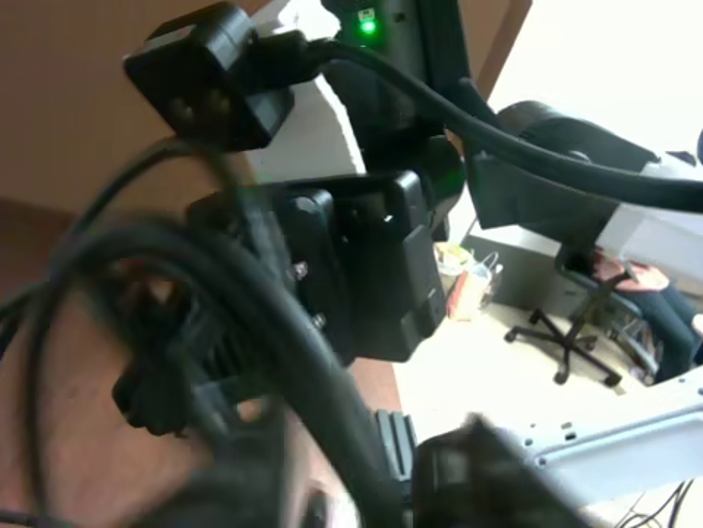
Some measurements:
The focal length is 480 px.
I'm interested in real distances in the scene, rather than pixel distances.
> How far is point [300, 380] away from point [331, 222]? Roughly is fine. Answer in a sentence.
The direct distance between point [300, 380] and point [331, 222] works out to 9 cm.
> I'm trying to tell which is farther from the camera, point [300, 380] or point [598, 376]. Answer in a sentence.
Measured from the camera, the farther of point [300, 380] and point [598, 376] is point [598, 376].
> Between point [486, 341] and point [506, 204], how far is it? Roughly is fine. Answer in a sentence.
The estimated distance from point [486, 341] to point [506, 204] is 248 cm.
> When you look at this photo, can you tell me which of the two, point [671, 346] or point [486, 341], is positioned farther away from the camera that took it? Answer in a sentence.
Depth comparison of point [671, 346] and point [486, 341]: the farther is point [486, 341].
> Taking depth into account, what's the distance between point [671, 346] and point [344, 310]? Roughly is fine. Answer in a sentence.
The distance of point [671, 346] from point [344, 310] is about 240 cm.
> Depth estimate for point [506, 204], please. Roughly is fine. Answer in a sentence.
The distance from the camera to point [506, 204] is 22 cm.
